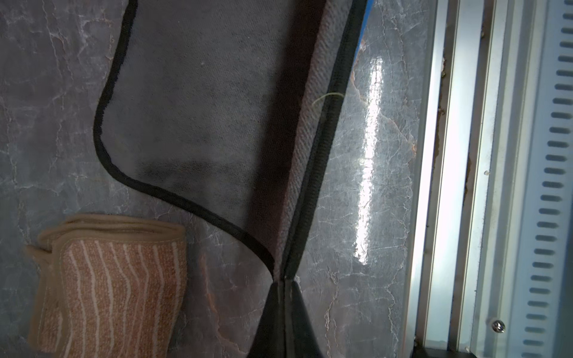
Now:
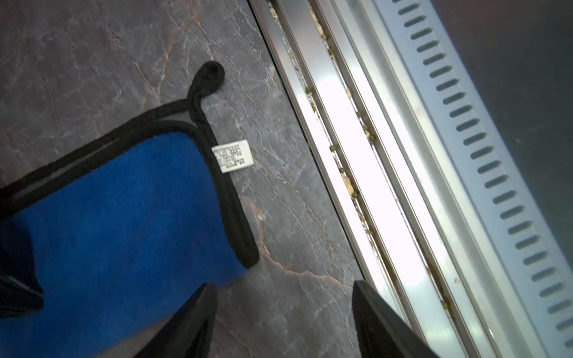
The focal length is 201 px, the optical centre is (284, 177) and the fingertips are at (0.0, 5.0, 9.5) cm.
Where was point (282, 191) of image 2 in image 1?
[389, 34]
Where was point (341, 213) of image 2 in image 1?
[427, 80]
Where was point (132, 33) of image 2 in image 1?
out of view
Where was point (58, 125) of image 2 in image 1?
out of view
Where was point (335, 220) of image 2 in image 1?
[420, 81]
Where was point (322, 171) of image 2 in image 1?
[430, 36]
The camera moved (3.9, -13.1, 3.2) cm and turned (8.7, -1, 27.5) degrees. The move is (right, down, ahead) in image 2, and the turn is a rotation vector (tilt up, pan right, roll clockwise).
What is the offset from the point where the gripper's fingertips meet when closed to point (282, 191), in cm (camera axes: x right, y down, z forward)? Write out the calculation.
In image 1: (389, 34)
Lens distortion: small
Without the rotation = (389, 34) rotated by (-8.7, 1, -27.5) degrees = (318, 46)
Parallax in y = 46 - 191 = -145 px
Pixels from centre = 46 - 177 = -131 px
Depth = (focal length * move down - pixels from centre * move ahead) / parallax = (201 * (-13.1) - (-131) * 3.2) / (-145) = (-2633.1 - (-419.2)) / (-145) = -2213.9 / (-145) = 15.3 cm
Right of the camera = (x - centre x) * depth / focal length = (282 - 284) * 15.3 / 201 = -0.2 cm
Down from the camera = (y - centre y) * depth / focal length = (191 - 177) * 15.3 / 201 = 1.1 cm
From the fingertips = (right, down, depth) - fingertips = (-0.2, 1.1, 15.3) - (0.0, 5.0, 9.5) = (-0.2, -3.9, 5.8) cm
If I closed now, would that point be between the fingertips? no
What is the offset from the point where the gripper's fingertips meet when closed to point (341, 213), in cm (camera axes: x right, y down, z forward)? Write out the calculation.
In image 1: (427, 80)
Lens distortion: small
Without the rotation = (427, 80) rotated by (-8.7, 1, -27.5) degrees = (370, 63)
Parallax in y = 63 - 213 = -150 px
Pixels from centre = 63 - 177 = -114 px
Depth = (focal length * move down - pixels from centre * move ahead) / parallax = (201 * (-13.1) - (-114) * 3.2) / (-150) = (-2633.1 - (-364.8)) / (-150) = -2268.3 / (-150) = 15.1 cm
Right of the camera: about 4.3 cm
Down from the camera: about 2.5 cm
From the fingertips = (right, down, depth) - fingertips = (4.3, 2.5, 15.1) - (0.0, 5.0, 9.5) = (4.3, -2.5, 5.6) cm
If I closed now, would that point be between the fingertips? no
